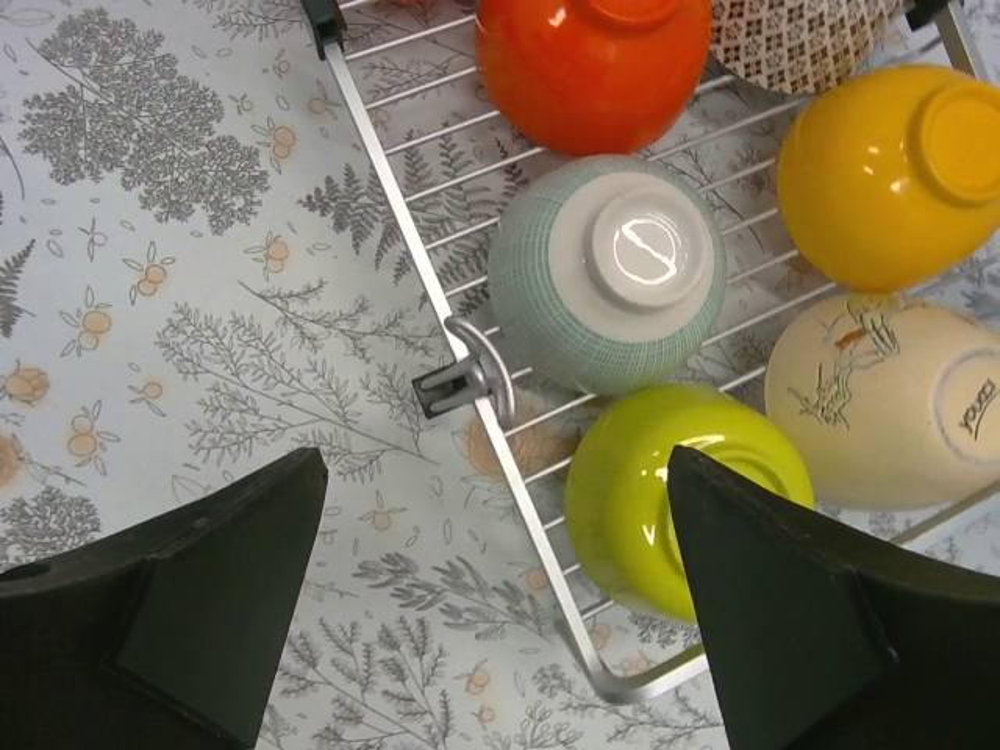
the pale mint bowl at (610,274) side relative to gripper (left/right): Right.
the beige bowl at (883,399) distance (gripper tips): 19.3 centimetres.
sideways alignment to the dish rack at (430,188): Left by 3.7 centimetres.
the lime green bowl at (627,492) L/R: Right.
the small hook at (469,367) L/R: Left.
